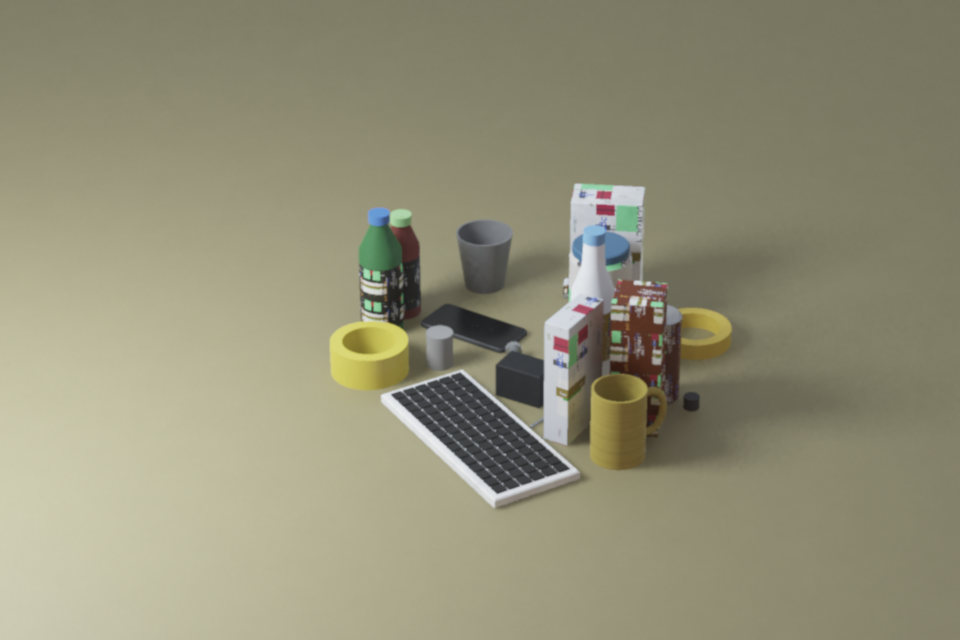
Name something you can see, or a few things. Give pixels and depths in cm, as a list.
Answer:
- cup [484,254]: 350.4 cm
- box [640,336]: 313.3 cm

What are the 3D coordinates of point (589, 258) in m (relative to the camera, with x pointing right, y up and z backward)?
(0.148, 0.083, -3.235)

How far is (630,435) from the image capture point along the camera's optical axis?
3.115 metres

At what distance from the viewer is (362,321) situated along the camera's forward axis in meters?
3.441

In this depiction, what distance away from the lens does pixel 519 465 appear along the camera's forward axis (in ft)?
10.234

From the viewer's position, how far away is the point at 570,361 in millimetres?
3129

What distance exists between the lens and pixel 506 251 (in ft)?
11.555

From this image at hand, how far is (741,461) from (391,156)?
1.043 meters

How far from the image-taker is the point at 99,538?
3012 mm

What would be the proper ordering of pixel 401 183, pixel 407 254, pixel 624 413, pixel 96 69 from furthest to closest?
pixel 96 69 → pixel 401 183 → pixel 407 254 → pixel 624 413

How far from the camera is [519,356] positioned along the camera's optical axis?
10.807 ft

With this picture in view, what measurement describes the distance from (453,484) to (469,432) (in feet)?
0.335

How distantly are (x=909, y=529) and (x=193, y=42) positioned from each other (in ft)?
6.182

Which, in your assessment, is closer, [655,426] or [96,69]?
[655,426]

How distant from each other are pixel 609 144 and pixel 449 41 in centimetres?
51.2

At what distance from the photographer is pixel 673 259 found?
3639 mm

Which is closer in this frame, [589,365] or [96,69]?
[589,365]

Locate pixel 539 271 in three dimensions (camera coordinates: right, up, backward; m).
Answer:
(0.090, 0.073, -3.609)
